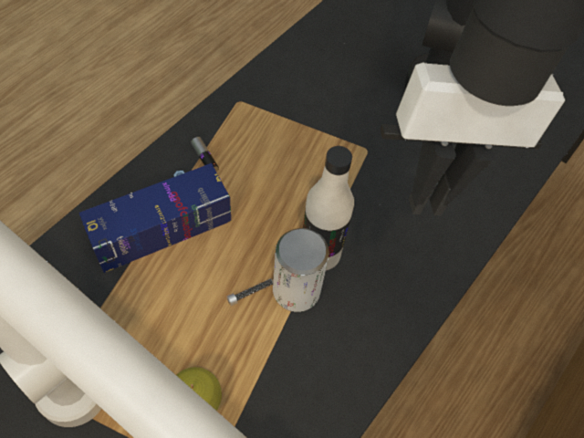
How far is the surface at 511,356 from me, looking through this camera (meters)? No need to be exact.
Approximately 1.50 metres.
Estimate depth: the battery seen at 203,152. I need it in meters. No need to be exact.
Approximately 0.97 metres.
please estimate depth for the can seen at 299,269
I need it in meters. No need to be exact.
Approximately 0.76 metres.
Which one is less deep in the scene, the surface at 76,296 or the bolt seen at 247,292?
The surface at 76,296.
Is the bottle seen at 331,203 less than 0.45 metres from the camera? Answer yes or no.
No.
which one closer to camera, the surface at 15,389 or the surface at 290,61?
The surface at 15,389.
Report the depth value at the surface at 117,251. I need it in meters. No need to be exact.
Approximately 0.85 metres.
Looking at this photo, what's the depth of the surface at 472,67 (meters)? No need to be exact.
Approximately 0.40 metres.
